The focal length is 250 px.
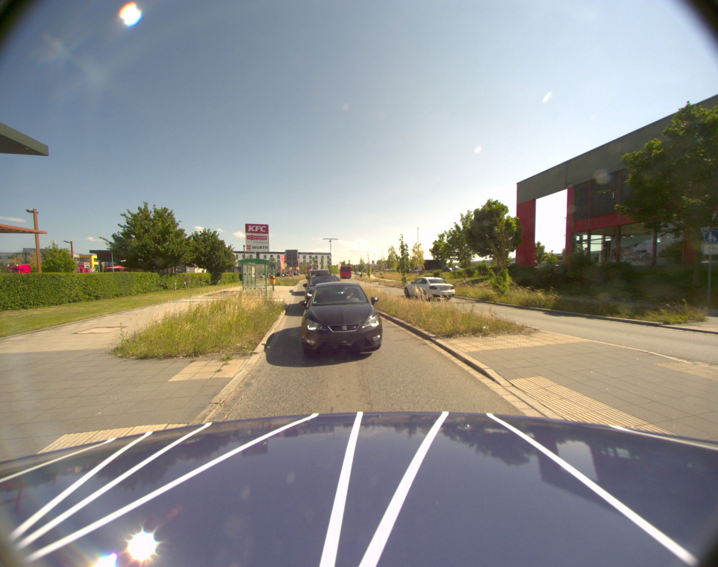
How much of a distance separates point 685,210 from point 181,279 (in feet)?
104

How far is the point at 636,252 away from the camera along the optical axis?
2029 centimetres

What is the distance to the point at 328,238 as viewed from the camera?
41.5m

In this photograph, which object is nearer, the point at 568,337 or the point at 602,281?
the point at 568,337

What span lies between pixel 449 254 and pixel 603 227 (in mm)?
13083

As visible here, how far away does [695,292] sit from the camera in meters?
12.1

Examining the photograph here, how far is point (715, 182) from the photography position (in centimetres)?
1094

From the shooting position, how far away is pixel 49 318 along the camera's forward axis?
8.78 meters

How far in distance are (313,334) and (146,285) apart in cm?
1814

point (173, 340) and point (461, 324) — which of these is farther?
point (461, 324)

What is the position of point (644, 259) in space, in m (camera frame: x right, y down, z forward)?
(22.24, -2.11, 19.76)

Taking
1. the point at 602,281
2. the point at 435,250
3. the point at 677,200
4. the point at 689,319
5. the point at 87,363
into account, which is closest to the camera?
the point at 87,363

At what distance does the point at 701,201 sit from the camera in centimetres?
1146

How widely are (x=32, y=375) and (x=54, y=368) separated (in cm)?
29

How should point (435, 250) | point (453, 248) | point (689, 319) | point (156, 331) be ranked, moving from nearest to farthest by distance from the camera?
point (156, 331) < point (689, 319) < point (453, 248) < point (435, 250)

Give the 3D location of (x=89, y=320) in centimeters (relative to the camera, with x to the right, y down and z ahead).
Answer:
(-917, 115, 853)

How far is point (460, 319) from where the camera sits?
23.4 ft

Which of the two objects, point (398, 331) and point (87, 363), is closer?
point (87, 363)

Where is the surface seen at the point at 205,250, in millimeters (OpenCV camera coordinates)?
(-17447, -4085, 28408)

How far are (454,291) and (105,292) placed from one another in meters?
18.9

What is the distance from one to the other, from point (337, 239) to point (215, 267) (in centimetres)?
1917

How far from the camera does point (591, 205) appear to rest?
22.8m

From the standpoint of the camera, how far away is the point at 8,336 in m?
6.46
